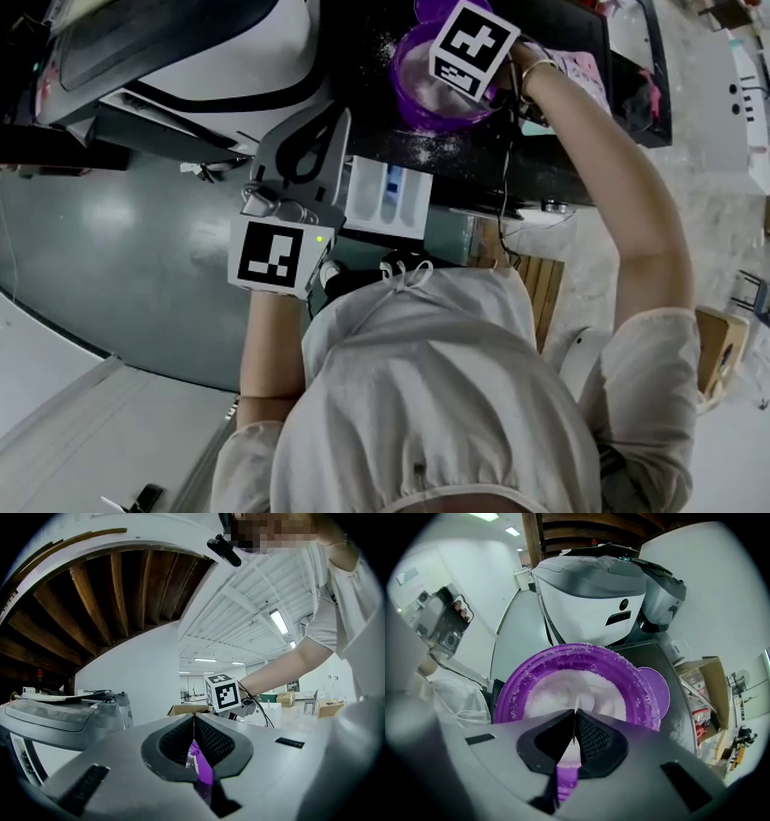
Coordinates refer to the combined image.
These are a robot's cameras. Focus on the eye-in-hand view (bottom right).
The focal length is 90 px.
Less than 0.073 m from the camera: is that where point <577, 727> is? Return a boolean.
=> False
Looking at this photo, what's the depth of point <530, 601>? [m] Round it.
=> 2.00 m
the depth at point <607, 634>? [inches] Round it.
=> 17 in
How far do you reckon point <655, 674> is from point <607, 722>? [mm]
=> 286 mm
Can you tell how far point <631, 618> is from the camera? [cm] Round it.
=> 42 cm
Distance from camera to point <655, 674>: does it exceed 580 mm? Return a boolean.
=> False
